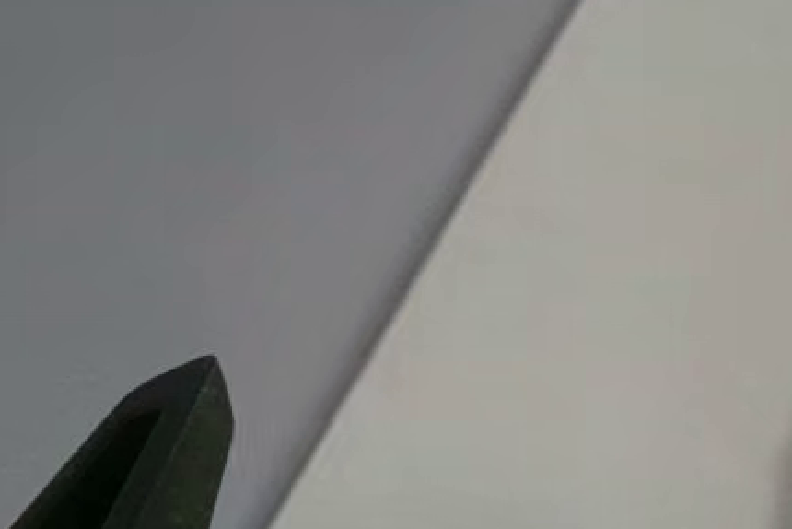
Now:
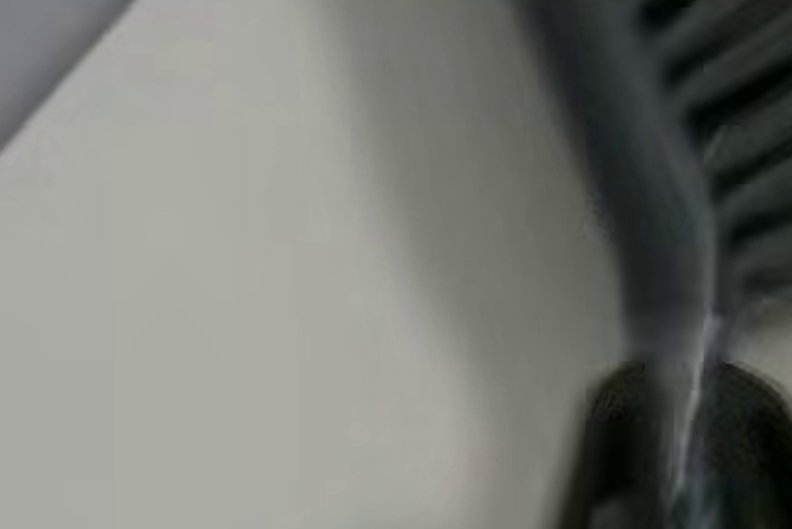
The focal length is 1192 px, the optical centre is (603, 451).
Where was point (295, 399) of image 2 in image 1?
[740, 296]
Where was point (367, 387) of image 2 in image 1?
out of view
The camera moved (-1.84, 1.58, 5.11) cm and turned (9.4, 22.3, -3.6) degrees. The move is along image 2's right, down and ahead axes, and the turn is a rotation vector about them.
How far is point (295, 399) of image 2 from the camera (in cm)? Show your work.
Match in image 1: (740, 296)
Lens distortion: small
Without the rotation = (740, 296) rotated by (-9.4, -22.3, 3.6) degrees = (270, 487)
Disparity in y = 487 - 399 = 88 px
Pixels from centre = 487 - 451 = 36 px
Depth = (focal length · move down - pixels from centre · move ahead) / disparity = (1192 · 1.58 - 36 · 5.11) / 88 = (1883.36 - 183.96) / 88 = 1699.4 / 88 = 19.3 cm
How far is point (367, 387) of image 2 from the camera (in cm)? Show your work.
Match in image 1: out of view, so can't triangulate
Depth by eye ≈ 19.3 cm
